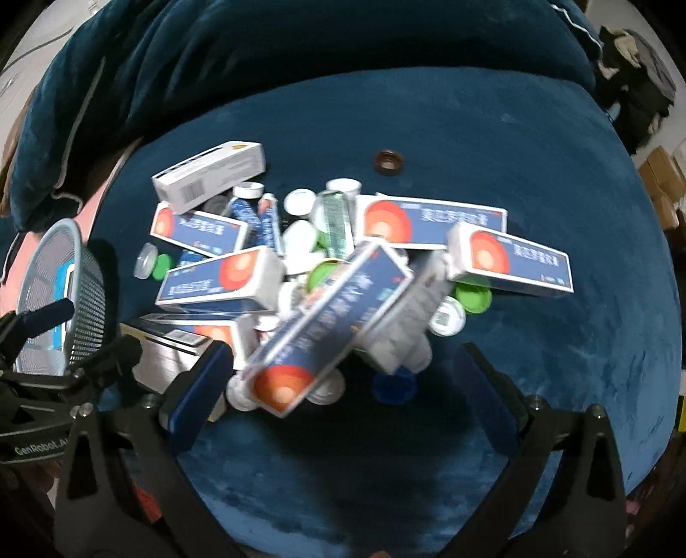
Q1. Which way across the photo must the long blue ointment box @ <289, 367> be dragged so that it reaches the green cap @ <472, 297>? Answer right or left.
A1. right

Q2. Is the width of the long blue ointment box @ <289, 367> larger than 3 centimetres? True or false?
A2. true

